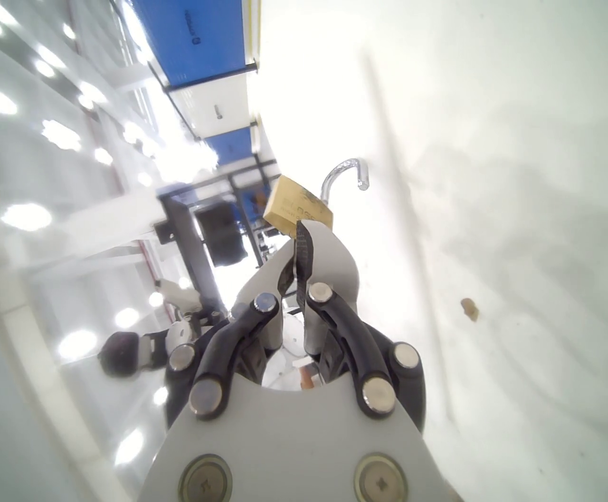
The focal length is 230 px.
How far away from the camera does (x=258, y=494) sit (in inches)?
1.35

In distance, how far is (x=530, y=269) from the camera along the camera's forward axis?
114 mm

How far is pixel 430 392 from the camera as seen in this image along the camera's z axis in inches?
8.92

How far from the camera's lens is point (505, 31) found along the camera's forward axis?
4.41 inches

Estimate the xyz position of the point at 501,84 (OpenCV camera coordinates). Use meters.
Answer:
(0.116, -0.090, 0.119)

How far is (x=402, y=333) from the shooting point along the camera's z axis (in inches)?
9.95

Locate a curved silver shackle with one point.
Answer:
(336,170)

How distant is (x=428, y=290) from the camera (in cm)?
21.3

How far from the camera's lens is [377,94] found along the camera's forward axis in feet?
0.720

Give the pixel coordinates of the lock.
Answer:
(294, 202)

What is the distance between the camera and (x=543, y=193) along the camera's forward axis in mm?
106
